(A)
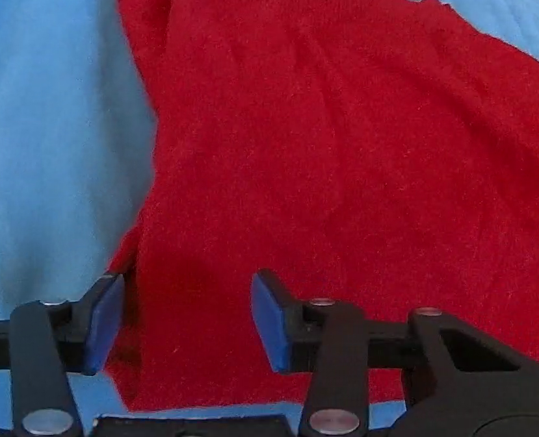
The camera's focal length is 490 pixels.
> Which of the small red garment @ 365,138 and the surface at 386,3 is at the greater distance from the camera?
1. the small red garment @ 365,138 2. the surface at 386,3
2.
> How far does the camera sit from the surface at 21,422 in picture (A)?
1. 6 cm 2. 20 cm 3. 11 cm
1.
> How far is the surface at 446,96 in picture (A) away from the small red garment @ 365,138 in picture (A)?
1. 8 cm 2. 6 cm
1.
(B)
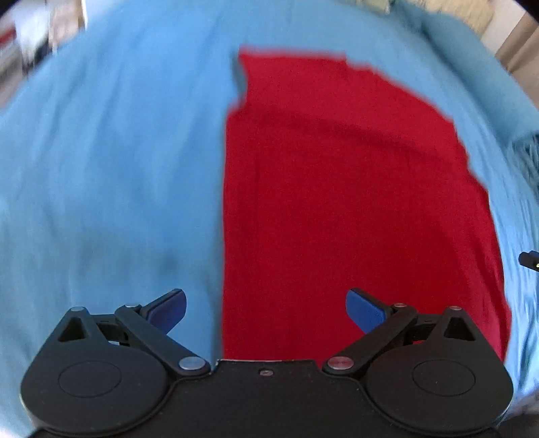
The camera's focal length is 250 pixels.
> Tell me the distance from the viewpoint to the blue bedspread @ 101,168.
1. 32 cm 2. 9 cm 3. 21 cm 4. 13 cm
3.
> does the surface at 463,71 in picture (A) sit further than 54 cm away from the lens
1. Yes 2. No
2.
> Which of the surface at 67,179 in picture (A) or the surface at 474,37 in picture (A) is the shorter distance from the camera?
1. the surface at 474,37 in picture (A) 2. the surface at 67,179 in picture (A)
2.
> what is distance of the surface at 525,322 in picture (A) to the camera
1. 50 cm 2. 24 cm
2.
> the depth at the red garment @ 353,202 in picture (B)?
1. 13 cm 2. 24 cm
2.
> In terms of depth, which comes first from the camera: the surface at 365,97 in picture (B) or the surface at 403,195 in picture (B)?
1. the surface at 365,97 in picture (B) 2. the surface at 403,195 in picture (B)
2.
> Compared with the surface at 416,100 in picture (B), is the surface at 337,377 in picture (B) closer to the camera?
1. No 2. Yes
2.
